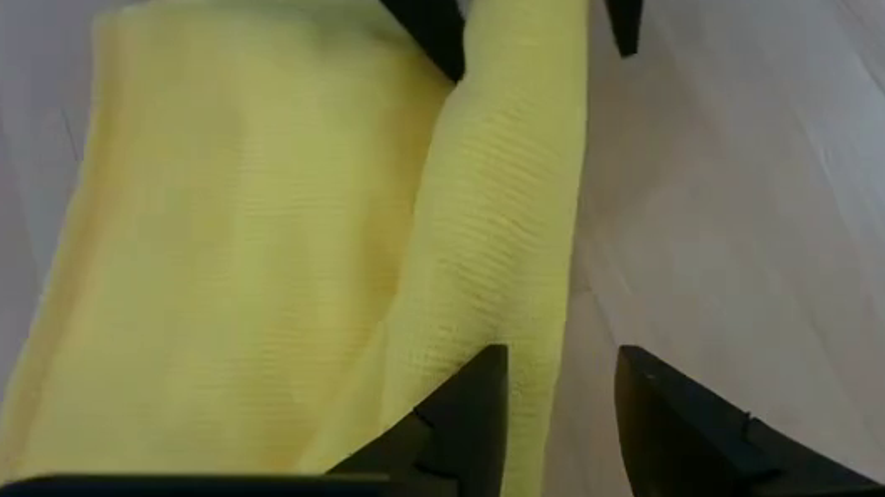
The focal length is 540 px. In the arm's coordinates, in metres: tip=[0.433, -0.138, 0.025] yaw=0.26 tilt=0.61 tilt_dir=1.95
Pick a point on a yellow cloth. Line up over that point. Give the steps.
Yellow cloth: at (317, 235)
Going straight down, the gripper lands at: (567, 384)
Error right in the picture ≈ -0.065 m
Error up in the picture ≈ 0.039 m
Picture right, in the arm's axes = (cos(yaw), sin(yaw)) = (cos(0.26), sin(0.26)) = (0.966, 0.257)
Picture up, in the arm's axes = (-sin(yaw), cos(yaw)) = (-0.257, 0.966)
Move = error right · picture right + error up · picture up = -0.065 · (0.966, 0.257) + 0.039 · (-0.257, 0.966) = (-0.073, 0.021) m
Goal = tip + move = (0.433, -0.138) + (-0.073, 0.021) = (0.360, -0.117) m
Length of the move = √((-0.073)² + 0.021²) = 0.076 m
Lined up to begin with (within 0.02 m)? 0.076 ≥ 0.02, so no
